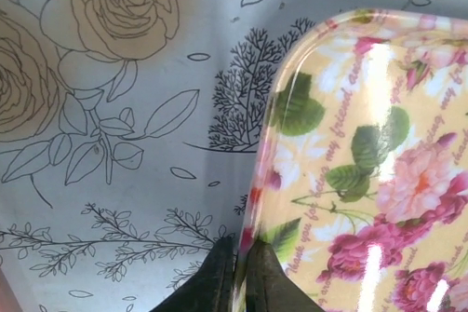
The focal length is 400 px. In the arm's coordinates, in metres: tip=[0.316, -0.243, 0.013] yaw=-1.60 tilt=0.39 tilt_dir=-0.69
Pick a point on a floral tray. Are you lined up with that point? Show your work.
Floral tray: at (447, 187)
Spot straight below the gripper: (243, 246)
Offset right in the picture ≈ 0.081 m
Offset up in the picture ≈ 0.016 m
Picture right, in the arm's axes = (cos(yaw), sin(yaw)) = (cos(-1.60), sin(-1.60)) = (-0.029, -1.000)
Picture up, in the arm's axes = (-sin(yaw), cos(yaw)) = (1.000, -0.029)
Move = offset right × picture right + offset up × picture up = 0.081 × (-0.029, -1.000) + 0.016 × (1.000, -0.029) = (0.014, -0.081) m
Target = tip + move = (0.316, -0.243) + (0.014, -0.081) = (0.330, -0.324) m
Length of the move = √(0.014² + (-0.081)²) = 0.082 m
Lined up (within 0.02 m)? 0.082 ≥ 0.02, so no
